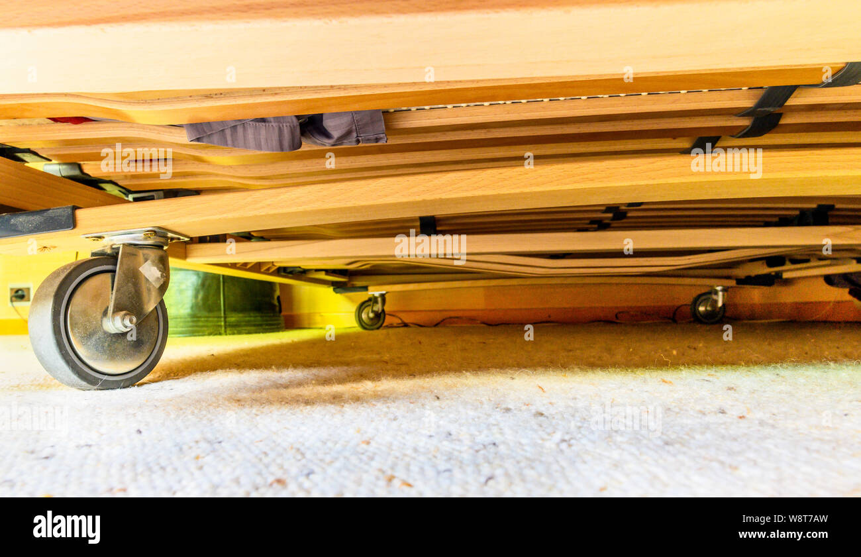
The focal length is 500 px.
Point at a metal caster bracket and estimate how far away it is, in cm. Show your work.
Position in the image: (135, 274)
Edges: (122, 332), (146, 228)
Span in the image = √((146 - 122)² + (332 - 228)²) = 107 px
True span ≈ 5.8 cm
Depth = focal length × true span / span in the image = 500 × 5.8 / 107 = 27.1 cm
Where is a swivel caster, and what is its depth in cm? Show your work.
Position in the image: (104, 315)
Edges: (56, 379), (163, 236)
Span in the image = √((163 - 56)² + (379 - 236)²) = 179 px
True span ≈ 9.5 cm
Depth = focal length × true span / span in the image = 500 × 9.5 / 179 = 26.5 cm
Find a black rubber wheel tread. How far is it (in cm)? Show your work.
Position in the image: (55, 330)
Edges: (42, 283), (126, 387)
Span in the image = √((126 - 42)² + (387 - 283)²) = 134 px
True span ≈ 6.7 cm
Depth = focal length × true span / span in the image = 500 × 6.7 / 134 = 25.0 cm
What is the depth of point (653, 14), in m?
0.130
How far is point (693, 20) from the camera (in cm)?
13.2
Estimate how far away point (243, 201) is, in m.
0.240
